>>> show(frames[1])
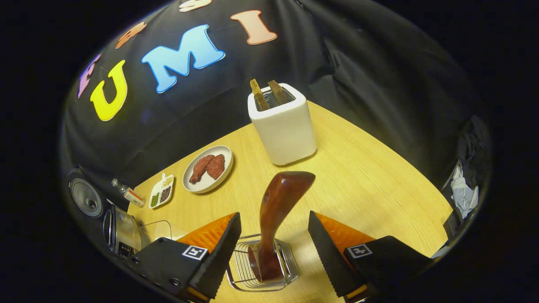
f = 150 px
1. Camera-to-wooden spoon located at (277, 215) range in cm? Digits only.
9.6
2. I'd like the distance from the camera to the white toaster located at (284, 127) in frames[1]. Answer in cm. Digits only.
28.9
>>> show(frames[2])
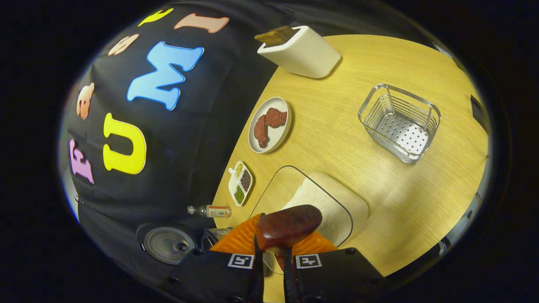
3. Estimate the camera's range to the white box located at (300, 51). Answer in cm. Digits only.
25.4
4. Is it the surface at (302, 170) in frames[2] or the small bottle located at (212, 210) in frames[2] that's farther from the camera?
small bottle located at (212, 210) in frames[2]
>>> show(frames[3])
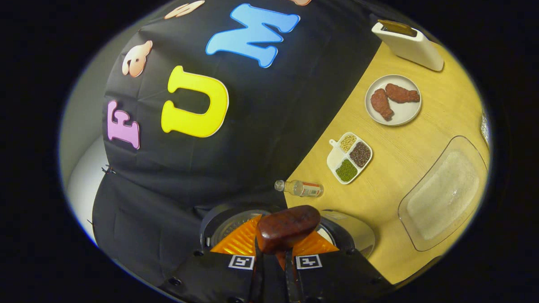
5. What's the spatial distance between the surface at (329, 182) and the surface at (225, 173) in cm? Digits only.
46.8
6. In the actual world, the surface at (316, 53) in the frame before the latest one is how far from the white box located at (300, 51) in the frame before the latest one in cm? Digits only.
4.4
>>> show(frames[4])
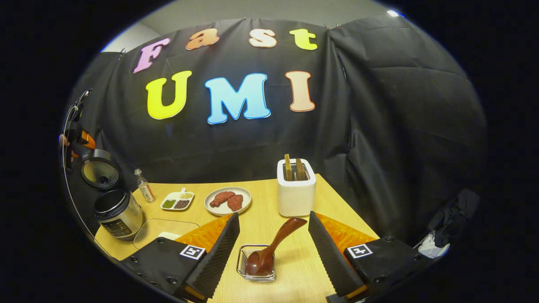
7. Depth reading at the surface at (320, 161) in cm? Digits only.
94.8
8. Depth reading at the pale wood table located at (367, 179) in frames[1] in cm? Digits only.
25.3
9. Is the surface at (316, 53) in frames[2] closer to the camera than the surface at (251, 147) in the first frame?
yes
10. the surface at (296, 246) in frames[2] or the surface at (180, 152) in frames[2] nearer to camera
surface at (296, 246) in frames[2]
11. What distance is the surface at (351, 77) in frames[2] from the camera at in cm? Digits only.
26.2
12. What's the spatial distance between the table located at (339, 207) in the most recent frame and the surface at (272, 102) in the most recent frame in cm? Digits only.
70.8
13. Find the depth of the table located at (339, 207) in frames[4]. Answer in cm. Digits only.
48.0
